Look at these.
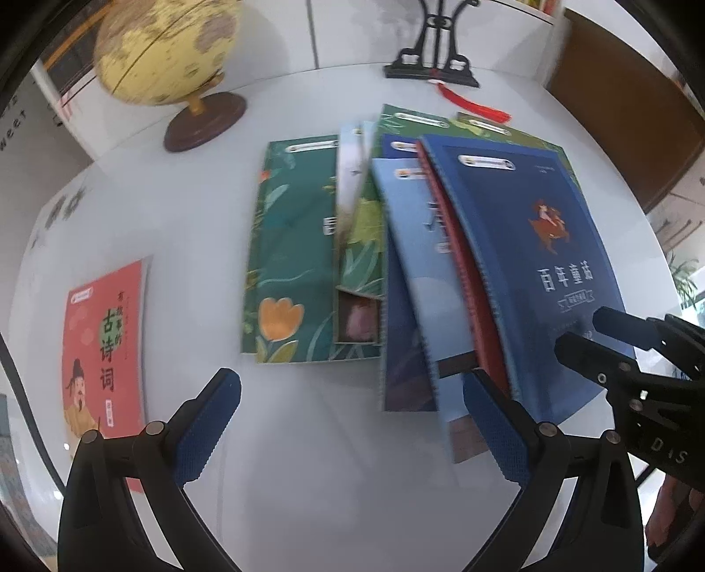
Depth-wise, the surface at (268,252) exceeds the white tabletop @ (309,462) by 1.8 inches.
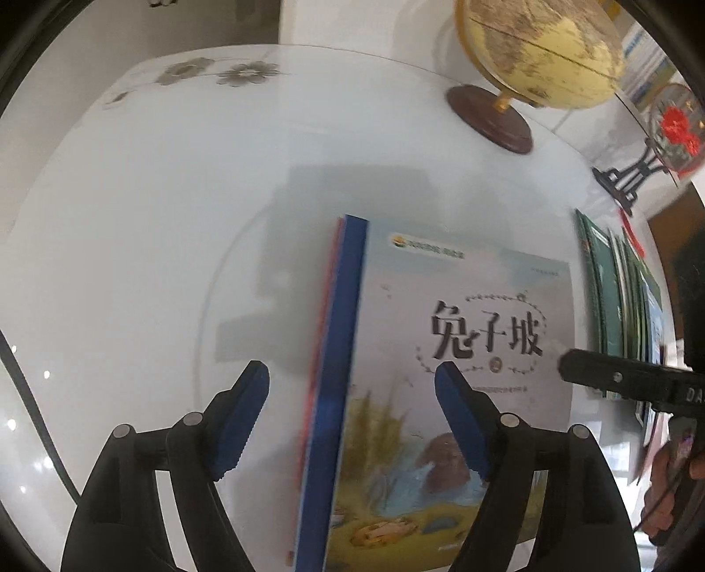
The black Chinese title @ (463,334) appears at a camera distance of 5.6 inches.
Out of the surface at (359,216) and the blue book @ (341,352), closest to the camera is the blue book @ (341,352).
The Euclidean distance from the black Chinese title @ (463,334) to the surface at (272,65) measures 13.8 inches.
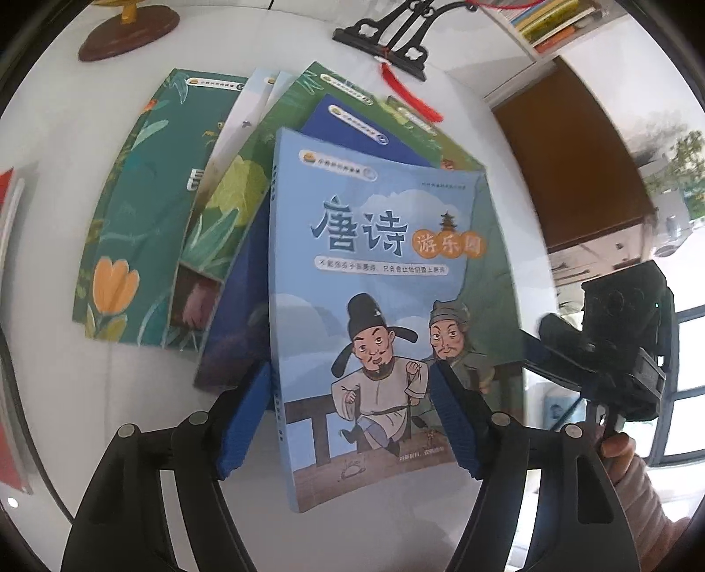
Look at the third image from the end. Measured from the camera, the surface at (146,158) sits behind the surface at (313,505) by 5.6 inches.
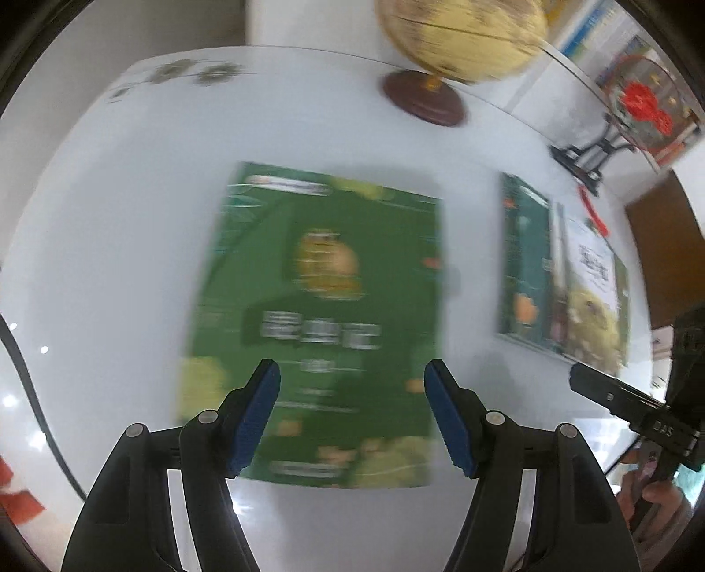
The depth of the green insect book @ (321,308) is 6.2 inches.
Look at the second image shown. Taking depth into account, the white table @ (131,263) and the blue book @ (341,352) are 5.7 inches apart.
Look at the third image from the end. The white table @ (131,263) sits 5.2 inches from the camera.
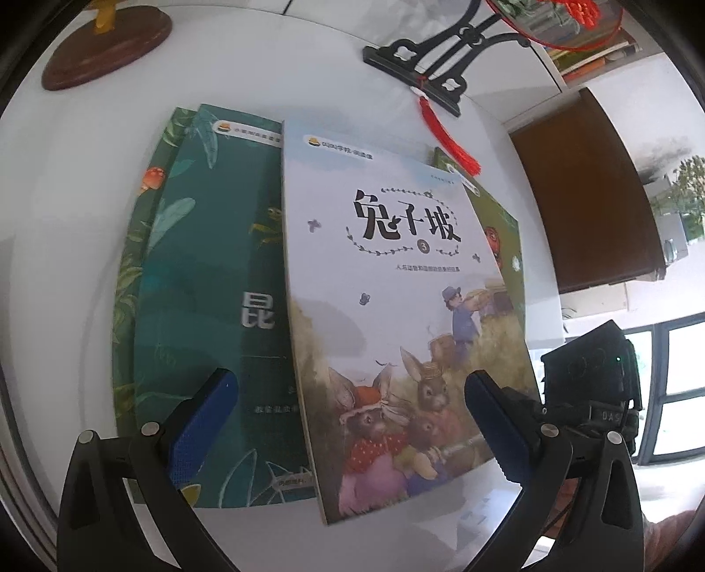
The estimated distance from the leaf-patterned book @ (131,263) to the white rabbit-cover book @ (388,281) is 5.3 inches.
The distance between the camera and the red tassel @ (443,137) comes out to 10.1 inches.
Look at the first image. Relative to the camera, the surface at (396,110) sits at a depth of 9.4 inches.
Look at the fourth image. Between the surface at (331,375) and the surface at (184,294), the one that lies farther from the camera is the surface at (184,294).
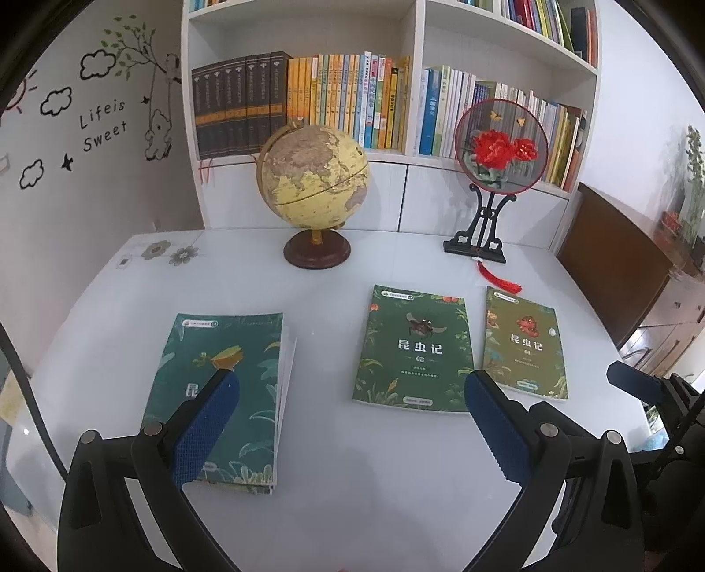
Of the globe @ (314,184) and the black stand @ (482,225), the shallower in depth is the globe.
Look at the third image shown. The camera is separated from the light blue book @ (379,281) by 6.0 inches.
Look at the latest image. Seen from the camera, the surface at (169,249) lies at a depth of 21.9 inches.
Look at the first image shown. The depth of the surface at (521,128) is 10.6 inches.
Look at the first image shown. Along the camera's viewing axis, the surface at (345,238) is 7.5 inches out.
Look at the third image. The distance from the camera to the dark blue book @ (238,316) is 4.7 inches.
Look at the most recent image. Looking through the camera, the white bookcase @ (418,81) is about 15.8 inches away.
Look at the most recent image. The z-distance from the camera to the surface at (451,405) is 12.2 inches.
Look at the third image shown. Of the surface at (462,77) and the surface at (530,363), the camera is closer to the surface at (530,363).
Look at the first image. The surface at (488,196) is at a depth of 6.5 inches.
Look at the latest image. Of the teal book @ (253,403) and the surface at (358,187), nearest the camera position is the teal book @ (253,403).
